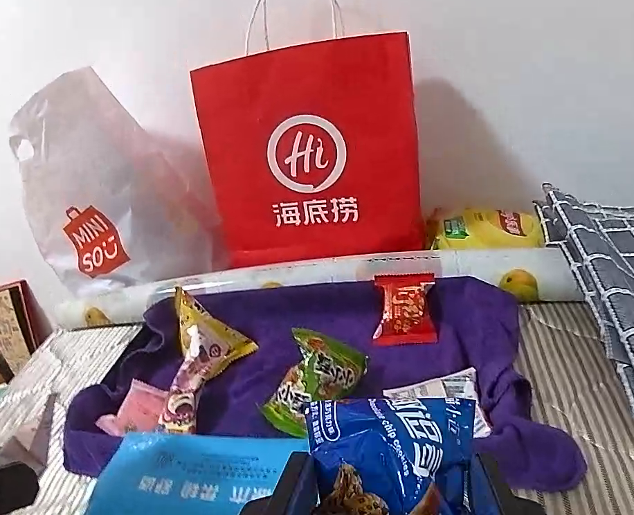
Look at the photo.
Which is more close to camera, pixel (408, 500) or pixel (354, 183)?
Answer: Pixel (408, 500)
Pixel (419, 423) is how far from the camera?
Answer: Around 107 mm
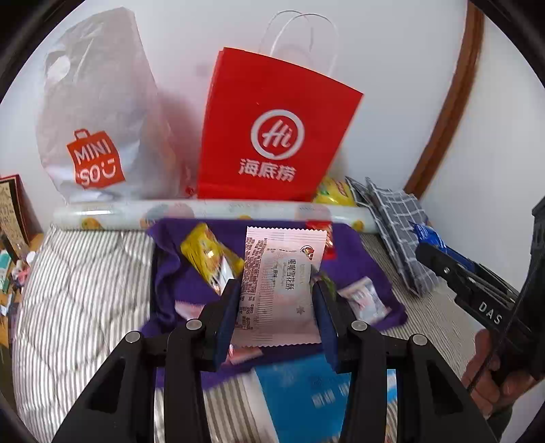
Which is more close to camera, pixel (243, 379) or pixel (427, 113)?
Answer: Pixel (243, 379)
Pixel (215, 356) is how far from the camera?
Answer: Around 63 mm
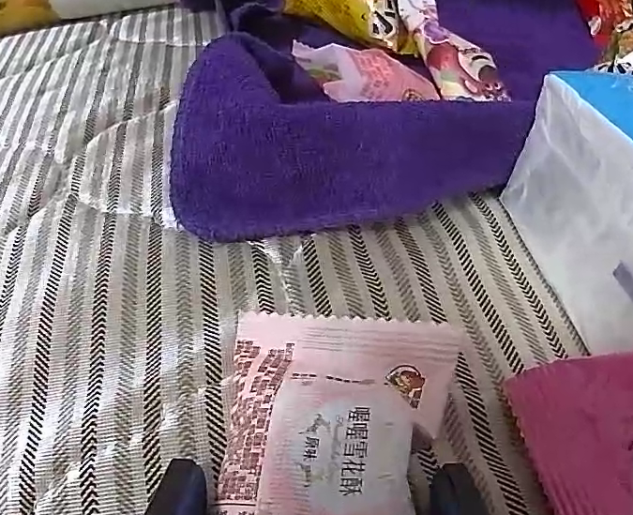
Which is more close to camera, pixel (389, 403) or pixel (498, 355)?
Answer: Pixel (389, 403)
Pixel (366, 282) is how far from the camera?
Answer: Around 166 mm
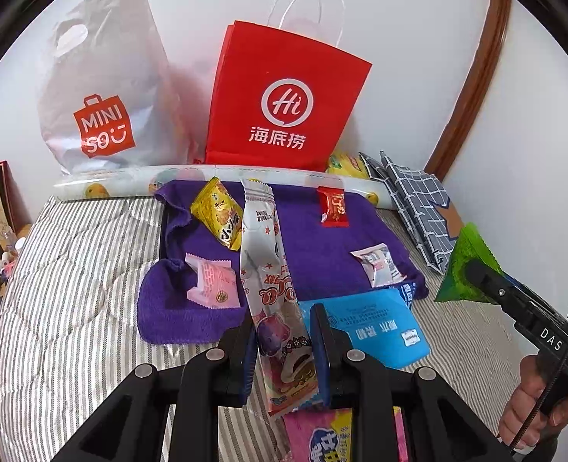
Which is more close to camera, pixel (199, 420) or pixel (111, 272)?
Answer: Pixel (199, 420)
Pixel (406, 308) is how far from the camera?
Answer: Around 215 mm
